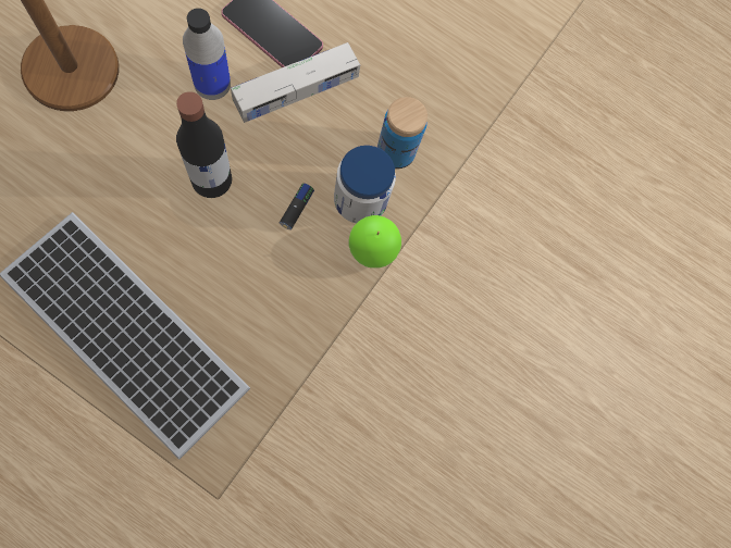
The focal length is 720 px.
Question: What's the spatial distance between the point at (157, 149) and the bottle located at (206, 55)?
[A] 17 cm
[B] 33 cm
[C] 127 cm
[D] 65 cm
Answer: A

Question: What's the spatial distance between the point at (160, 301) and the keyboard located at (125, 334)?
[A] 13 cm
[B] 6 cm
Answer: B

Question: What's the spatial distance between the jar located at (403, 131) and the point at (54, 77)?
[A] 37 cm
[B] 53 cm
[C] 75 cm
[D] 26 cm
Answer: B

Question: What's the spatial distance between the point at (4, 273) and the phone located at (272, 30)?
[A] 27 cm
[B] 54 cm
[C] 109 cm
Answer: B

